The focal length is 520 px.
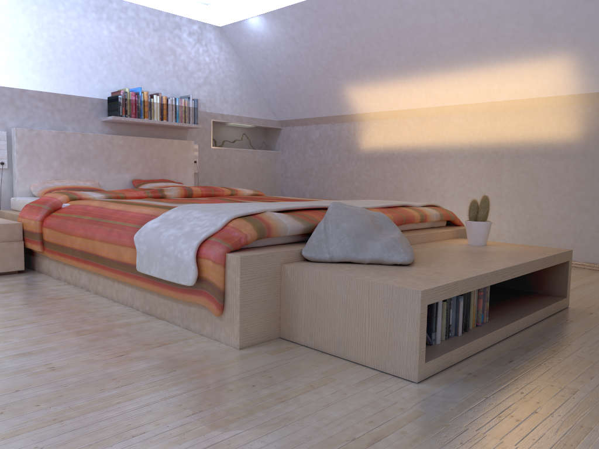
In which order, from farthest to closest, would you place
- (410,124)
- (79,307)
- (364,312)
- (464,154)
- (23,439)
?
(410,124), (464,154), (79,307), (364,312), (23,439)

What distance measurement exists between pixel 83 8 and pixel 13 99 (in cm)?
101

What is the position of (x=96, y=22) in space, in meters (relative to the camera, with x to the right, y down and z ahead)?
(-1.76, -1.75, 4.50)

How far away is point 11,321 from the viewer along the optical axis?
2268 mm

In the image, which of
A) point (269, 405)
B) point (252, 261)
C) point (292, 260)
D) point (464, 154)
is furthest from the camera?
point (464, 154)

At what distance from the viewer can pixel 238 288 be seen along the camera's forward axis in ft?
6.40

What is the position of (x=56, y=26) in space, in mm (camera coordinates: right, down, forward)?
(-2000, -1634, 4268)

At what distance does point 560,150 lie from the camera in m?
4.03

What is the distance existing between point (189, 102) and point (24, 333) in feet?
11.0

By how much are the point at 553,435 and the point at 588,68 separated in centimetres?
317

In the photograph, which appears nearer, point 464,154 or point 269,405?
point 269,405

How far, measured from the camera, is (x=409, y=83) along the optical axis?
4642 mm

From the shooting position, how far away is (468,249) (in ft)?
8.69

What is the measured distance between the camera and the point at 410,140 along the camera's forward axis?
495 cm

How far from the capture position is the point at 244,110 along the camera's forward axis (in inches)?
226

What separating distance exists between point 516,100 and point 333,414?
3.54 meters

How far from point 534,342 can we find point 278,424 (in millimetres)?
1268

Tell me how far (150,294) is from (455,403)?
1.46 meters

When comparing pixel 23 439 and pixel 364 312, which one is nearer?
pixel 23 439

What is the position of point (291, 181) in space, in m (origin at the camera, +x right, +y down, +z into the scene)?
(-0.10, -0.51, 6.11)

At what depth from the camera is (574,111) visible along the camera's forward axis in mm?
3944

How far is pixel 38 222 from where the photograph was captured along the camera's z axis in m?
3.22

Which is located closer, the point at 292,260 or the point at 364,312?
the point at 364,312
